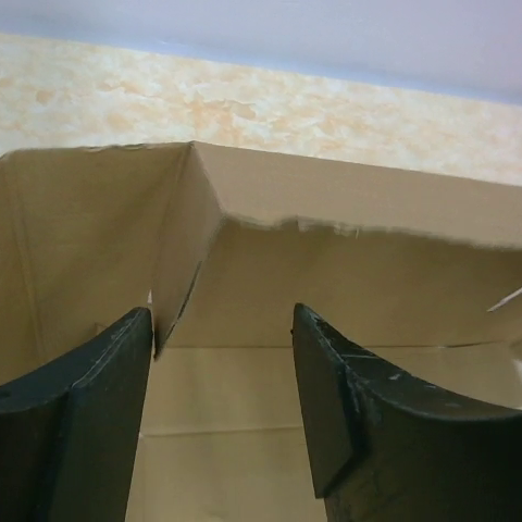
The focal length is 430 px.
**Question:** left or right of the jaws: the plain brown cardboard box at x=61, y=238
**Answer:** Left.

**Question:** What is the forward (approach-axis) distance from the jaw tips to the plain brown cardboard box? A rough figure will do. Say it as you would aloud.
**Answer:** Four centimetres.

